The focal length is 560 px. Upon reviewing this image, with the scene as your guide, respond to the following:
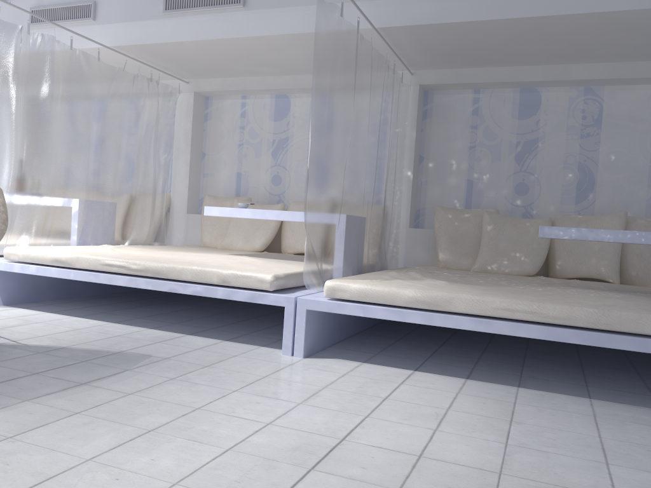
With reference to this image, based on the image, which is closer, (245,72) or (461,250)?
(461,250)

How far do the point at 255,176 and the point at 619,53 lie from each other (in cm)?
317

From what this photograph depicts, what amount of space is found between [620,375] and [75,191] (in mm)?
3833

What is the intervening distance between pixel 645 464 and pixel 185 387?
5.24ft

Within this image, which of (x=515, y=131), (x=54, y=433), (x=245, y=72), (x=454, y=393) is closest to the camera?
(x=54, y=433)

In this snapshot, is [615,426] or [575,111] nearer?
[615,426]

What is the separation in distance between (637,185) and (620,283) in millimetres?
798

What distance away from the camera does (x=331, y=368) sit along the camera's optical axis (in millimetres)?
2635

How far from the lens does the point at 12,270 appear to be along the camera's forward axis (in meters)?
3.55

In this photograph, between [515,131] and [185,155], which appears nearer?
[515,131]

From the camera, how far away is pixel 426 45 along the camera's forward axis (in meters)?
4.01

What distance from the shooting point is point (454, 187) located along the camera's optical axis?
472 cm

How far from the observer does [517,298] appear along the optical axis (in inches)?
99.3

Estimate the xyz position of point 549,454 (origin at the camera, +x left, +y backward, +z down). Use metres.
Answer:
(-0.70, -1.75, 0.65)

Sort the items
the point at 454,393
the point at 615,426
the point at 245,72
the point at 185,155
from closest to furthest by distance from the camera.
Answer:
the point at 615,426 < the point at 454,393 < the point at 245,72 < the point at 185,155

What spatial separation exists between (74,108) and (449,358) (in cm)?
324

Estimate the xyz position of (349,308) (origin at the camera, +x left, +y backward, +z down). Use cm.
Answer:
(-12, -272, 31)

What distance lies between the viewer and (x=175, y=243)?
218 inches

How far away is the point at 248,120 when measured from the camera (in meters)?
5.45

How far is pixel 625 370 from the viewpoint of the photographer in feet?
9.93

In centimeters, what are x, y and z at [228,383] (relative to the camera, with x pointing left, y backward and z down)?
(39, -229, 57)

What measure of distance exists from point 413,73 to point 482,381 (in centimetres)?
290

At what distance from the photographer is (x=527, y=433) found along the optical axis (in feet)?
6.33
